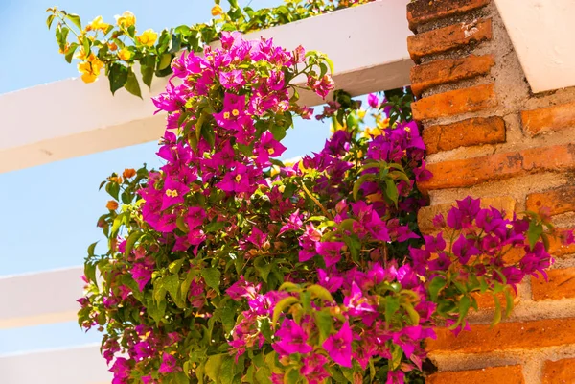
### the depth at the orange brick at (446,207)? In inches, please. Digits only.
50.4

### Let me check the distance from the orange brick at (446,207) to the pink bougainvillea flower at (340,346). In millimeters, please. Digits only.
310

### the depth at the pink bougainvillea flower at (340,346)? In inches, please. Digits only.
41.0

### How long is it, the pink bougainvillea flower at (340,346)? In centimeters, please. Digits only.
4.3

